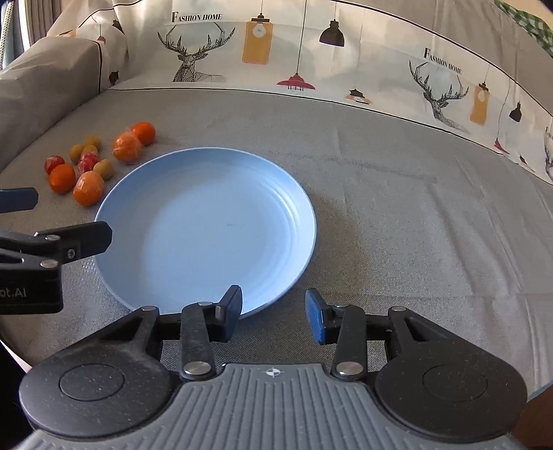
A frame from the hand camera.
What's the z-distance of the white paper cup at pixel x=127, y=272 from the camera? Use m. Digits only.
not visible
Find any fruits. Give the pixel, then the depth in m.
x=89, y=188, 0.22 metres
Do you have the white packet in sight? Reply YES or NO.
NO
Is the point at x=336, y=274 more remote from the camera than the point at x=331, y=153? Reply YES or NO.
NO
